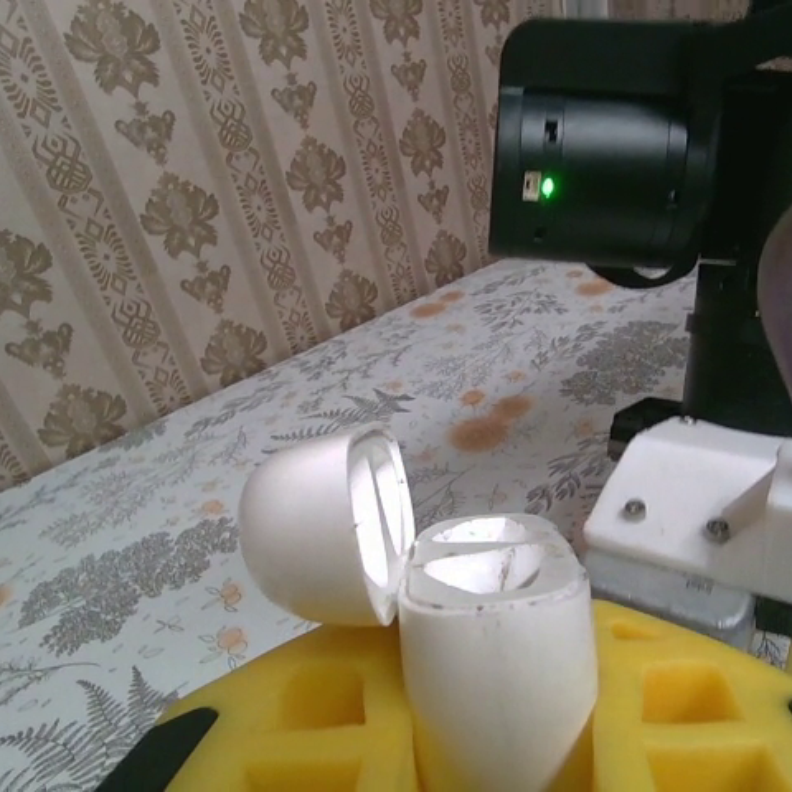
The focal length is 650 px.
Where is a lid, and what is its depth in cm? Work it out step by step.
Position in the image: (325, 510)
Endpoints: (327, 436), (327, 622)
Size in the image = 622 − 436 = 186 px
Physical size ≈ 2.1 cm
Distance from the camera = focal length × physical size / size in the image = 650 × 2.1 / 186 = 7.3 cm
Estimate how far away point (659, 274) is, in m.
0.210
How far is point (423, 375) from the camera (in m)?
0.576
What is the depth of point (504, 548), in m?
0.071
